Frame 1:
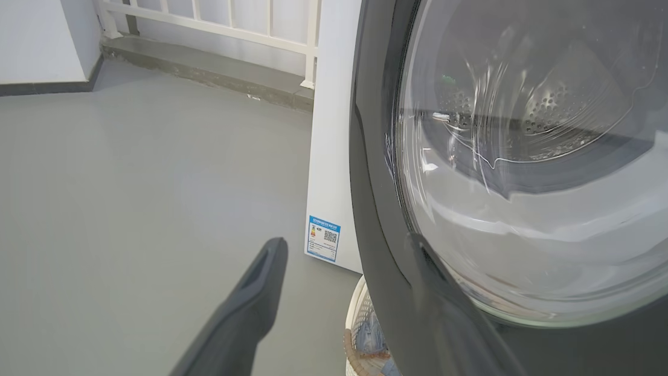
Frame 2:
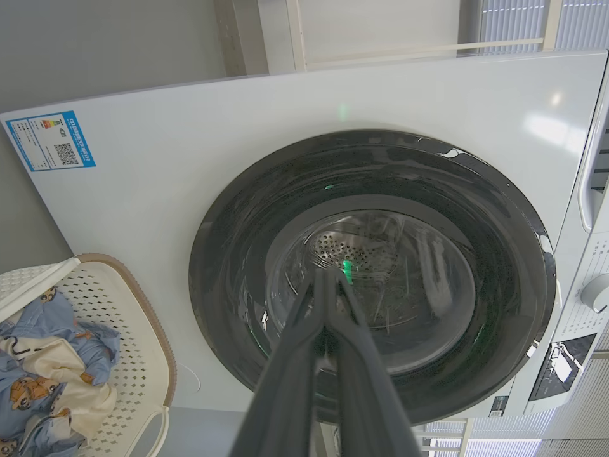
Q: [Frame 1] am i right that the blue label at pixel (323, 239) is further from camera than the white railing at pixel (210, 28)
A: no
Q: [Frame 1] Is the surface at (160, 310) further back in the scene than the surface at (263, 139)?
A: no
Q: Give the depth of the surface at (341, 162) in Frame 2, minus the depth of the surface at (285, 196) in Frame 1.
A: -47.9 centimeters
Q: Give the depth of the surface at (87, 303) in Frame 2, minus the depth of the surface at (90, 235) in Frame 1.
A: -17.3 centimeters
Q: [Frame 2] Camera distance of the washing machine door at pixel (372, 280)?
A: about 45.9 centimeters
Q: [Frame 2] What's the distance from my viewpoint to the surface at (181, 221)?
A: about 39.3 centimeters
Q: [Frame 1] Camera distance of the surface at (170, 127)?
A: about 97.5 centimeters
